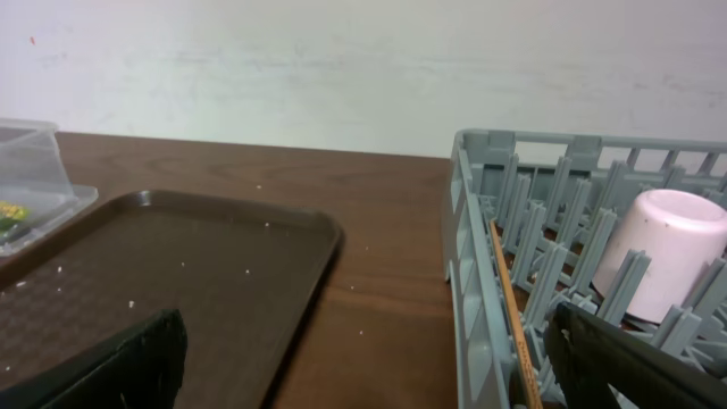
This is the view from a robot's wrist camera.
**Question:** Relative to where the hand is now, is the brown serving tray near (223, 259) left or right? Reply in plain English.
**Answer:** My answer: left.

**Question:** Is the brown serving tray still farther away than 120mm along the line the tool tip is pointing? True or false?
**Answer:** True

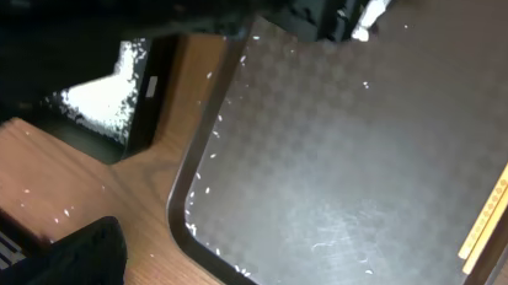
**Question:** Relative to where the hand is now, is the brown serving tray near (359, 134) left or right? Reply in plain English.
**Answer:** My answer: right.

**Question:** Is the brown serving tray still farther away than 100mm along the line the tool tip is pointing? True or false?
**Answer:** True

